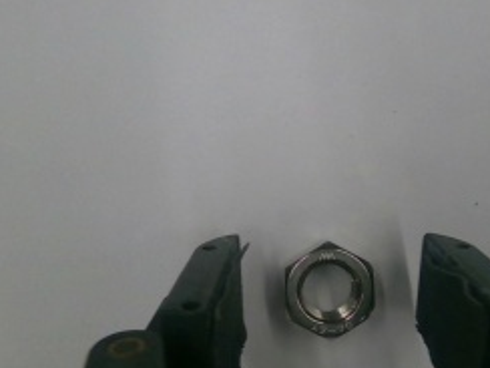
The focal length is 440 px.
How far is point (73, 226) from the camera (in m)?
0.114
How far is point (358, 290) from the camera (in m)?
0.109
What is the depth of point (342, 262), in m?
0.106
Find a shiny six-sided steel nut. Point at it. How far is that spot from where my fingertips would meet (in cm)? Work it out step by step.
Where the fingertips would meet: at (327, 264), depth ≈ 11.2 cm
Shiny six-sided steel nut: at (330, 324), depth ≈ 10.7 cm
Forward = object depth - fingertip depth = 10.7 - 11.2 = -0.5 cm
Right of the fingertips ≈ 0.0 cm
Down from the fingertips ≈ 1.4 cm
Total distance = sqrt(forward^2 + right^2 + down^2) = sqrt((-0.5)^2 + 0.0^2 + 1.4^2) = 1.5 cm
